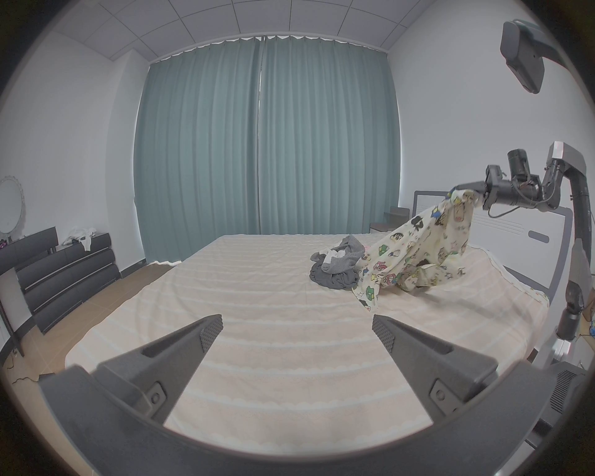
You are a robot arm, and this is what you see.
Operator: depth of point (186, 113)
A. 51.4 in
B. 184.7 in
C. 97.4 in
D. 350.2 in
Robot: A. 51.4 in
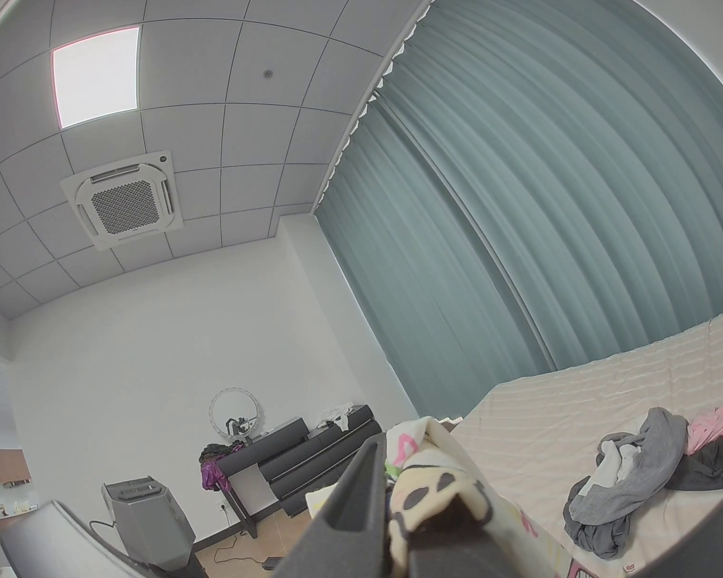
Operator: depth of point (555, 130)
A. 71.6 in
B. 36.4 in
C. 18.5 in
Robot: B. 36.4 in
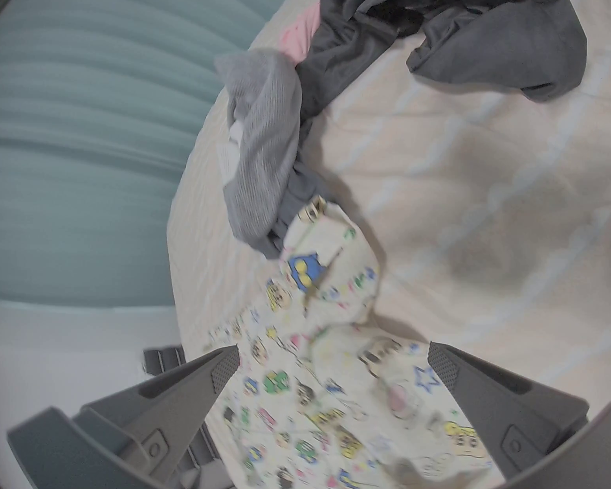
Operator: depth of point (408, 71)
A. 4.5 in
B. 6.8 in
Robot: B. 6.8 in
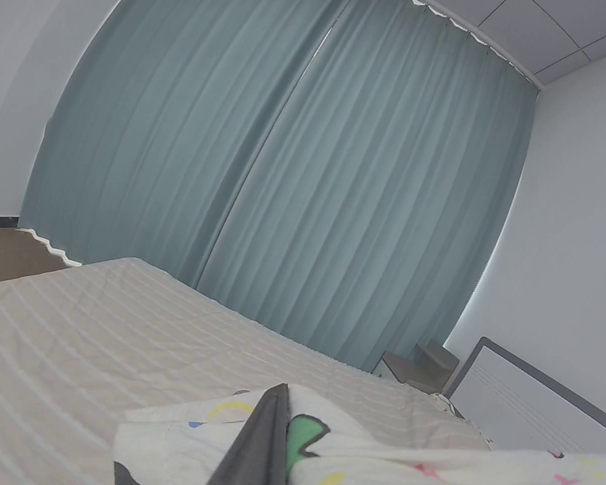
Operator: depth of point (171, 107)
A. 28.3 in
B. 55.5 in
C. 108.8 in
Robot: B. 55.5 in
